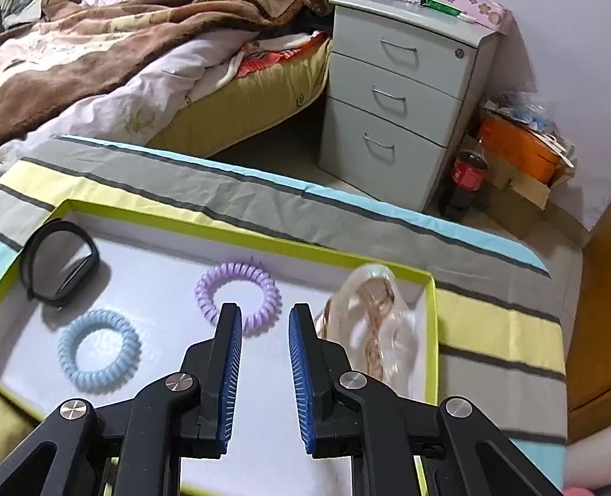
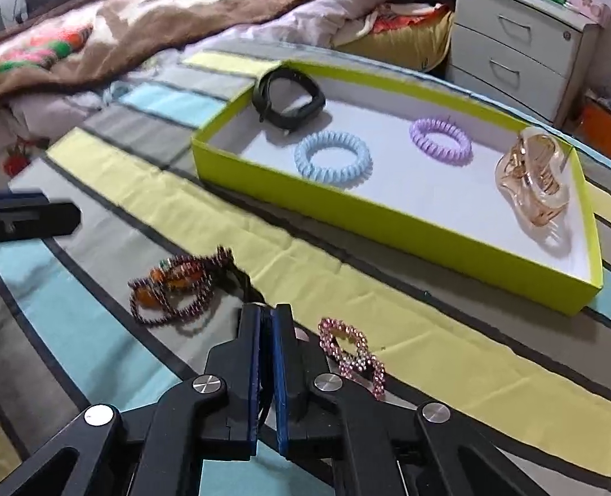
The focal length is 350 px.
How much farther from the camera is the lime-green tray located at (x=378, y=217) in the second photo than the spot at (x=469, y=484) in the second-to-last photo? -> 0.136 m
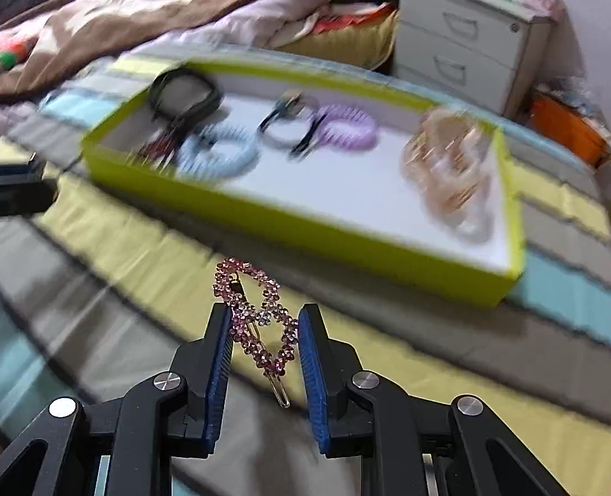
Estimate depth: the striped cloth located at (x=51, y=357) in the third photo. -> 0.134 m
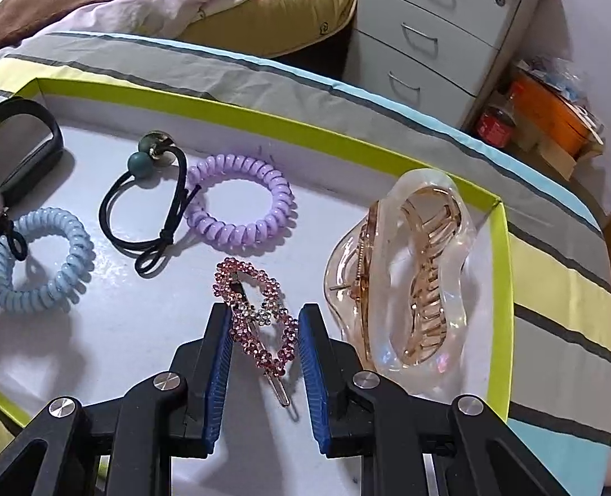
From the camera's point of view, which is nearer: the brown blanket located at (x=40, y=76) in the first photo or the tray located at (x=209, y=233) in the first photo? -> The tray
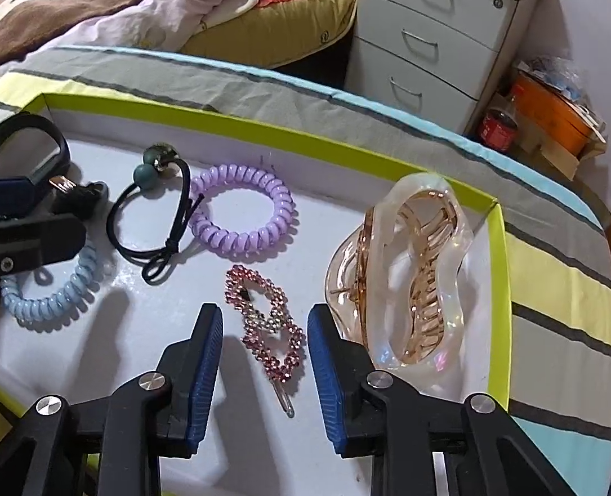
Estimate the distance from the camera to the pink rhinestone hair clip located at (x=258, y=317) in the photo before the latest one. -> 0.129 m
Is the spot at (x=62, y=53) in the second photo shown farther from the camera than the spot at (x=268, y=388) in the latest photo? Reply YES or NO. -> YES
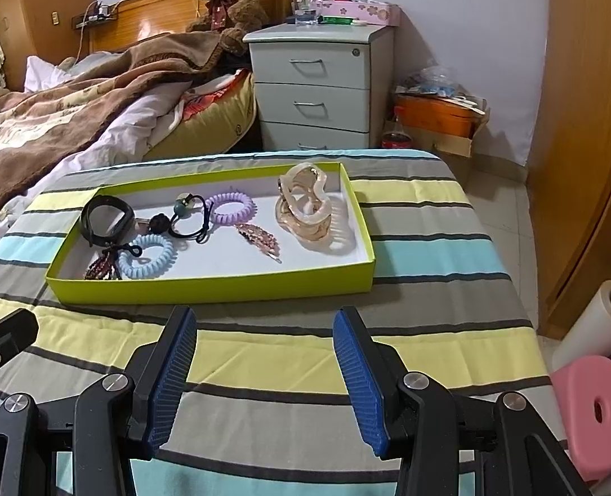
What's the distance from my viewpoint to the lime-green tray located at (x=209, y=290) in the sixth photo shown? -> 0.250 m
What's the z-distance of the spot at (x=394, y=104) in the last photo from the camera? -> 1.211 m
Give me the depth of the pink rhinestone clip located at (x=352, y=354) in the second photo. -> 0.159 m
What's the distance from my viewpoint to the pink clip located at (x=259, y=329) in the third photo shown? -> 0.129 m
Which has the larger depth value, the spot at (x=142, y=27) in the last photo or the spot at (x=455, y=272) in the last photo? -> The spot at (x=142, y=27) in the last photo
